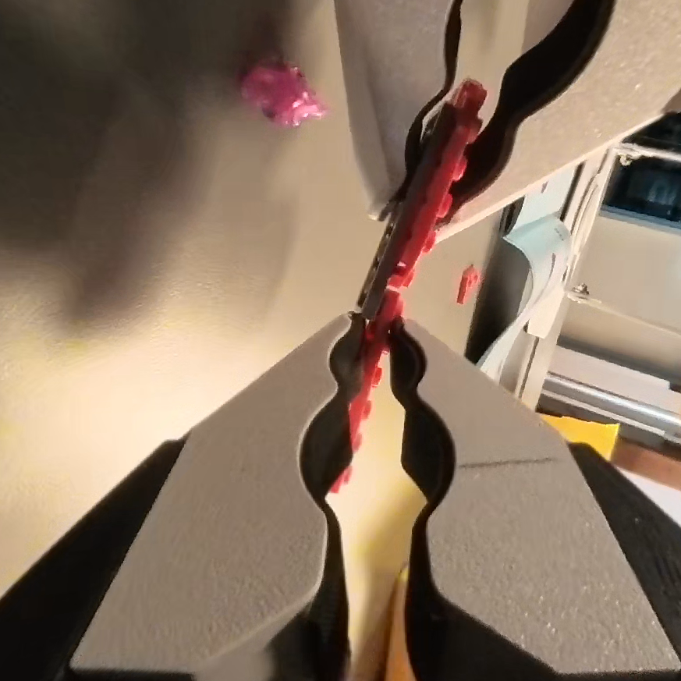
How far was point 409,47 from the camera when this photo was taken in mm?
113

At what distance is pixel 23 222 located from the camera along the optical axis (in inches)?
4.02

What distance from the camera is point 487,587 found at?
0.07 metres

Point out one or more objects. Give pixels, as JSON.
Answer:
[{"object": "thin red studded plate", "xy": [354, 432]}]

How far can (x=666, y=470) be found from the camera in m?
2.85

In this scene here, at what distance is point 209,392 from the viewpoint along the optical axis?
6.28 inches

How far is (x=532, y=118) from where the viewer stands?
11.8 cm
